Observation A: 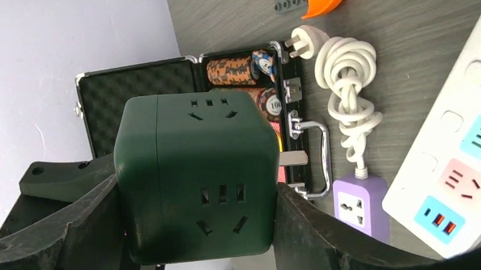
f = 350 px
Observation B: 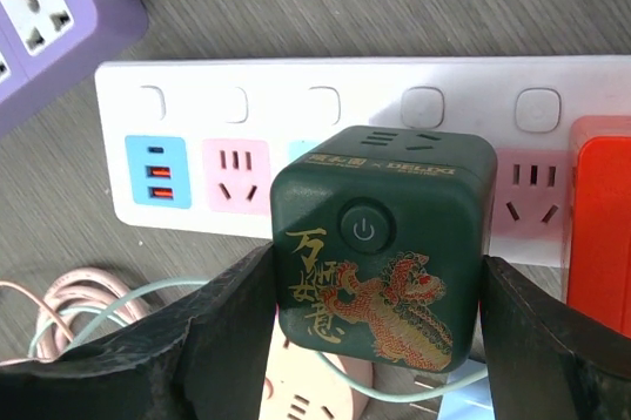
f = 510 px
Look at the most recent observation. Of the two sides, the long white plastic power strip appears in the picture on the right.
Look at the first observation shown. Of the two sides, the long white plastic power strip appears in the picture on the right.
